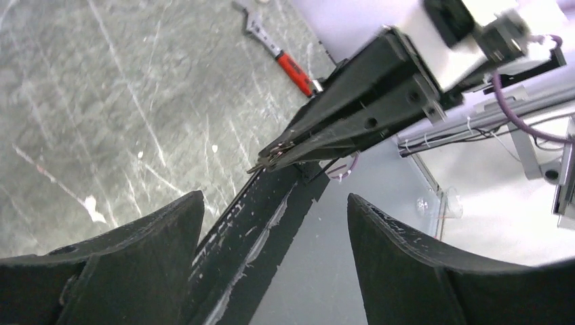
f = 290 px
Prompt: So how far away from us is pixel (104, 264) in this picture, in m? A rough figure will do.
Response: About 0.07 metres

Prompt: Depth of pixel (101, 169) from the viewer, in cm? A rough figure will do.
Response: About 33 centimetres

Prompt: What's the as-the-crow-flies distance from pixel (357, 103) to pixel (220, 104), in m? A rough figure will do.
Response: About 0.30 metres

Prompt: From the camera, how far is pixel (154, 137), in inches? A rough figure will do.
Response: About 15 inches

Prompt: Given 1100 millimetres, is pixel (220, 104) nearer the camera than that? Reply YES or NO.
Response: YES

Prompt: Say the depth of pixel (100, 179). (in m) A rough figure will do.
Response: About 0.33 metres

